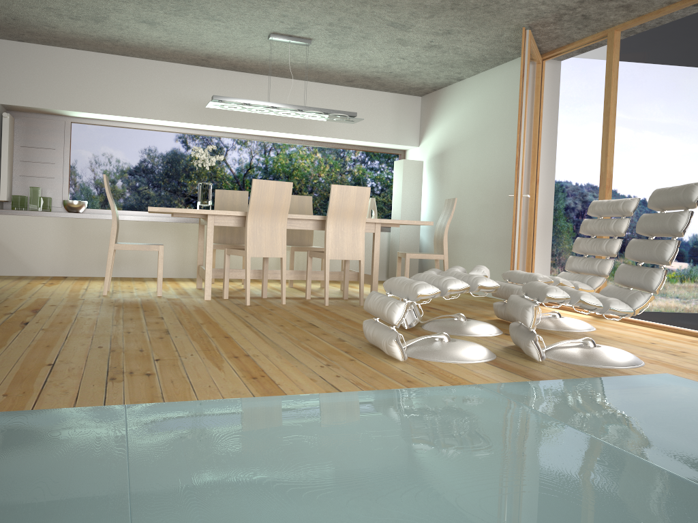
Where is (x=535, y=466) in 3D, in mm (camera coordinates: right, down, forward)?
(525, 630, 1702)

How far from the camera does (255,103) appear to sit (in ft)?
18.5

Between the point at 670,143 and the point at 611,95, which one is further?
the point at 611,95

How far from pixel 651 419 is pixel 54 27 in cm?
595

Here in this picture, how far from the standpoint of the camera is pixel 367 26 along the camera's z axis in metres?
5.35

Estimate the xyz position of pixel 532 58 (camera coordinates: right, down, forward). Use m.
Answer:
(1.64, -1.66, 5.41)

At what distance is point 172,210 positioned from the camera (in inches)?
191

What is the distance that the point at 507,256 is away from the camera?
241 inches

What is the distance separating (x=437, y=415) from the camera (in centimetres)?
214

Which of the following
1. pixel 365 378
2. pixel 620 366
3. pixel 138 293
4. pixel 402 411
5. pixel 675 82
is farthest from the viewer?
pixel 138 293

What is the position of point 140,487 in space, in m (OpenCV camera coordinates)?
(-0.50, 0.59, 1.46)

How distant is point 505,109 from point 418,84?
57.6 inches

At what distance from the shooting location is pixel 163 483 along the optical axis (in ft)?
4.87

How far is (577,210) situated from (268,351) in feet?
58.9

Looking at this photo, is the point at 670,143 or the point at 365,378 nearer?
the point at 365,378

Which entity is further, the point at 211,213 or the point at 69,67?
the point at 69,67

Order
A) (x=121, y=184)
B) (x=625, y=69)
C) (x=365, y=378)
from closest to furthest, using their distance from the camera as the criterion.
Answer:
(x=365, y=378), (x=625, y=69), (x=121, y=184)

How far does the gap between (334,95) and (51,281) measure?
388 centimetres

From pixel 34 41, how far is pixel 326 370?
5.44m

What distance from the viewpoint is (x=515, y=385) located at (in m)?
2.63

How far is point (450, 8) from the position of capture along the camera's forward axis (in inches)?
190

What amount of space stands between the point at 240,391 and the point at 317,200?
5.76m

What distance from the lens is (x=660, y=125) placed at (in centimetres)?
462
